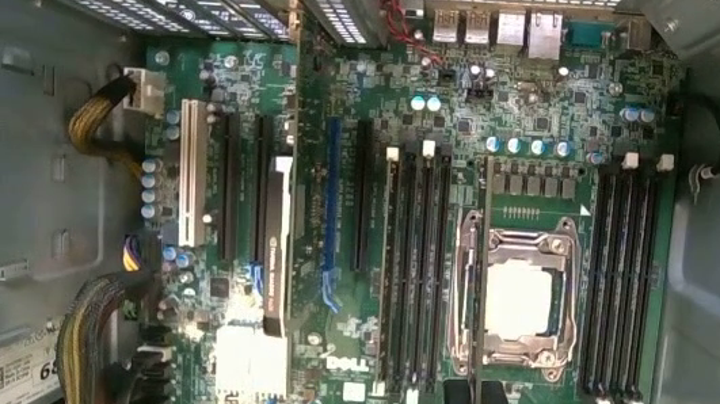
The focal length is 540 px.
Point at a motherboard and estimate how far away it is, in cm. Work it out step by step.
Position in the image: (332, 190)
Opposite edges: (161, 264), (670, 223)
Span in the image = √((670 - 161)² + (264 - 223)²) = 511 px
Real span ≈ 30.6 cm
Distance from the camera = focal length · real span / span in the image = 540 · 30.6 / 511 = 32.3 cm
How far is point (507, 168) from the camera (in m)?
0.319
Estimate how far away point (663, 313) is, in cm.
32.5
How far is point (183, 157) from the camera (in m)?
0.309
